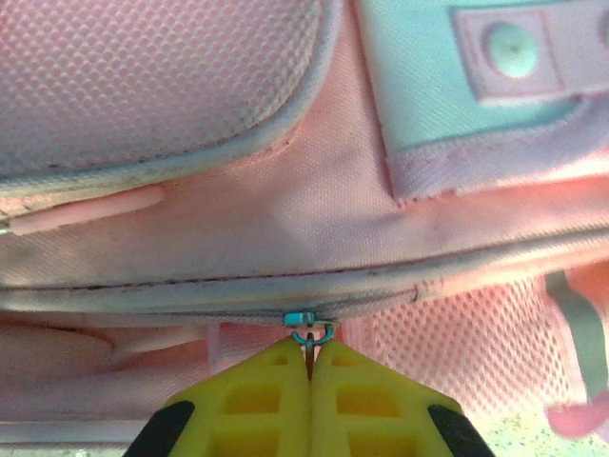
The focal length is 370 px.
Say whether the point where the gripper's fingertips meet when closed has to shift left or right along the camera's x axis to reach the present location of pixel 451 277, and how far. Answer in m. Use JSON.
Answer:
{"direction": "right", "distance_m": 0.034}

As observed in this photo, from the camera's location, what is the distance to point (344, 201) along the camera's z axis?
0.280ft

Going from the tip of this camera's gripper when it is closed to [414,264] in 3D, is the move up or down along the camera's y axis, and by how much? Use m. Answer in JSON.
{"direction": "up", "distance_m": 0.026}

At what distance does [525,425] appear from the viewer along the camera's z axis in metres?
0.212

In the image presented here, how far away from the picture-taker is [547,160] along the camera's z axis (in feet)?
0.276

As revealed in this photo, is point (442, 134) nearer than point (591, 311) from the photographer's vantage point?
Yes

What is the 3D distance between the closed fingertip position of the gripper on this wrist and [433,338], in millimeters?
34

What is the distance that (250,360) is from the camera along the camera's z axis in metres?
0.079

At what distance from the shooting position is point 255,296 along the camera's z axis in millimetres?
84

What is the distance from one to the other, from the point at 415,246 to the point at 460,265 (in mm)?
13

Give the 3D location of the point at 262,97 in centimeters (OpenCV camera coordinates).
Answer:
(-0.9, -2.6, 7.5)

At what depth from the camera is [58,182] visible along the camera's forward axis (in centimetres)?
7.1

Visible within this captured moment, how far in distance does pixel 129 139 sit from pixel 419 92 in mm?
63

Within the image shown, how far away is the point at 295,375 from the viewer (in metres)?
0.072

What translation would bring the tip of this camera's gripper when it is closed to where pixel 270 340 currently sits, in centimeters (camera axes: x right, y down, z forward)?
(-1.0, -0.4, 0.7)

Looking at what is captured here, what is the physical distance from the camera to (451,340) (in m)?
0.099

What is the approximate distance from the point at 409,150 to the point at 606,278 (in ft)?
0.263

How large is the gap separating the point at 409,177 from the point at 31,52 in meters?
0.080

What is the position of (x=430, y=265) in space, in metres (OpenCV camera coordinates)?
(0.030, 0.009, 0.088)

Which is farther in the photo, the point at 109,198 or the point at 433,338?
the point at 433,338

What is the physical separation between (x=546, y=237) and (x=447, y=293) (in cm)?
2.9

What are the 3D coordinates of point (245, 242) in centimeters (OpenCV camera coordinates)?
(-1.4, 0.3, 8.5)

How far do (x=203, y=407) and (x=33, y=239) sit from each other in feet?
0.184

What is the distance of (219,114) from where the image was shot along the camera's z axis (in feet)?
0.245

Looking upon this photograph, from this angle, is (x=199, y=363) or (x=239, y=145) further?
(x=199, y=363)
